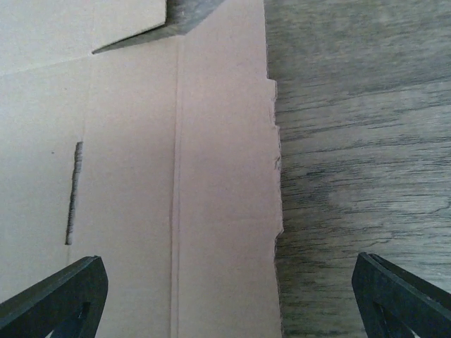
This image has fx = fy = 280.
Sideways, where's the paper box at (141,176) compared to the fingertips (meters)?
0.047 m to the left
how far do the fingers have to go forward to get to the paper box at (141,176)
I need it in meters.
0.061 m
by how far is the paper box at (141,176) above or below the gripper axis in the wrist cam image
I need it in meters.
0.007 m up
